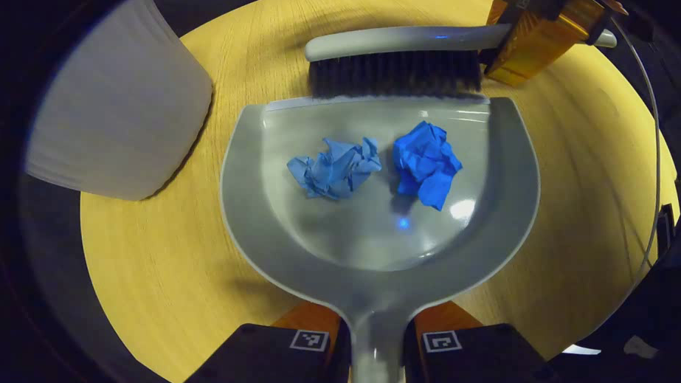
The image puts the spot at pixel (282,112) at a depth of 6.2 inches.
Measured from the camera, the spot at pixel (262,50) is 7.9 inches away.
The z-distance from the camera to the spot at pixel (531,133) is 5.6 inches.
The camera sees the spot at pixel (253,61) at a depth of 7.9 inches.
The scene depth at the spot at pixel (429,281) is 4.4 inches.
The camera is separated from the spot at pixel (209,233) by 6.6 inches.
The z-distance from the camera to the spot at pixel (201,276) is 6.4 inches.
